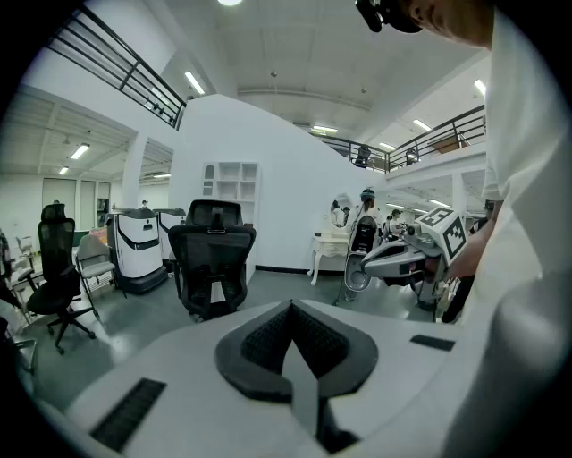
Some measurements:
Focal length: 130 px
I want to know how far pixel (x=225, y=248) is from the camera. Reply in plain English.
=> Along the camera's viewing axis, pixel (x=225, y=248) is 80 cm out.
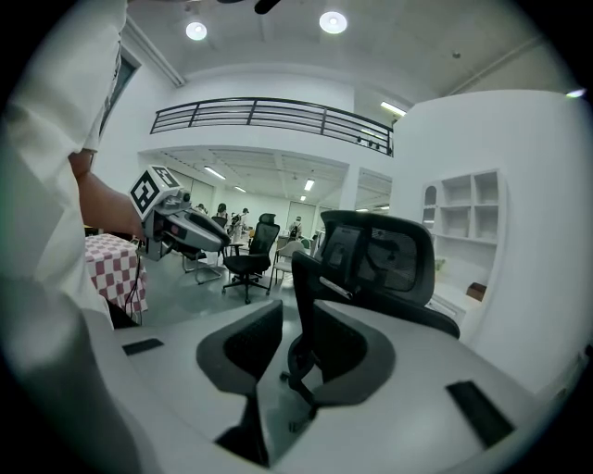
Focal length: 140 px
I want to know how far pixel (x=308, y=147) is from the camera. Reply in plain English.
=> Along the camera's viewing axis, pixel (x=308, y=147) is 236 cm out.
